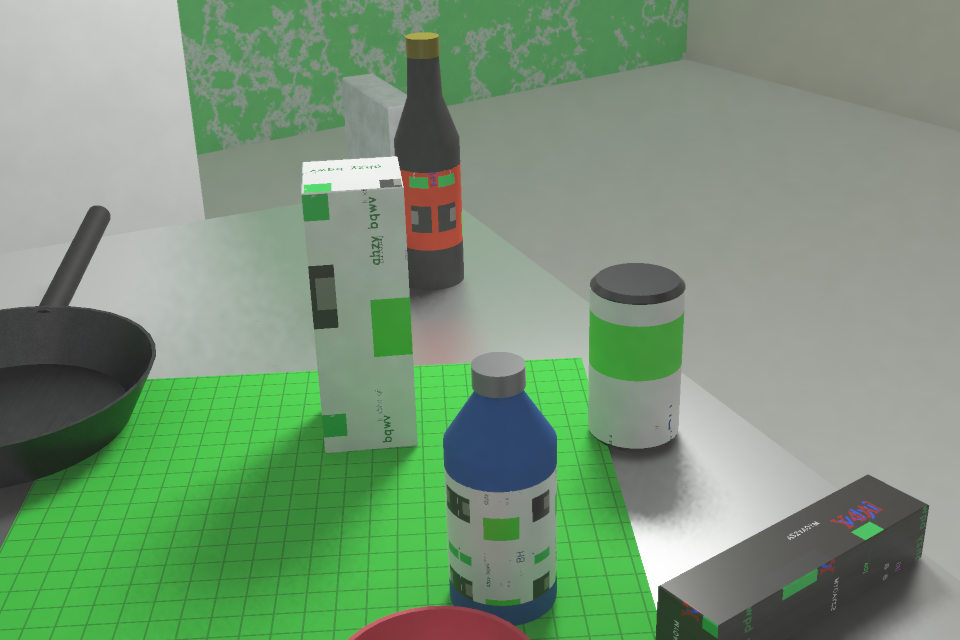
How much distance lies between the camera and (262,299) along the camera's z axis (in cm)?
113.6

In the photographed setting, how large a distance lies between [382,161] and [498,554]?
1.011 feet

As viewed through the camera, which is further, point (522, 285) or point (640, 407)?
point (522, 285)

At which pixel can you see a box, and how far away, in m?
(796, 567), 0.683 m

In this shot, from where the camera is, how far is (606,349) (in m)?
0.84

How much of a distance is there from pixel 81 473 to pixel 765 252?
2.49 metres

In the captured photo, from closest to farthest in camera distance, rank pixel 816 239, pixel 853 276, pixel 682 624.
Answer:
1. pixel 682 624
2. pixel 853 276
3. pixel 816 239

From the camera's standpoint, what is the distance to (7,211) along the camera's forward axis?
173.6cm

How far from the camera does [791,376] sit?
2508 mm

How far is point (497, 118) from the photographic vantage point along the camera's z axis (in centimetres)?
431.4

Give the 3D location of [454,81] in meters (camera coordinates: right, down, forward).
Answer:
(-0.093, -0.872, 4.464)

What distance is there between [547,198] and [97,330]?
8.544ft

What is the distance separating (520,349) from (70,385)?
367 millimetres

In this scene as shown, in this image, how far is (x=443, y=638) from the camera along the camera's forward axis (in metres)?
0.67

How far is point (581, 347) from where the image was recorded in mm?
1028

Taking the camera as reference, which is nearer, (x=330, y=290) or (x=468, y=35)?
(x=330, y=290)

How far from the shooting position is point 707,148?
393.1 centimetres

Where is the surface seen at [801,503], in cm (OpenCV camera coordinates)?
(21.3, 12.2, 80.9)
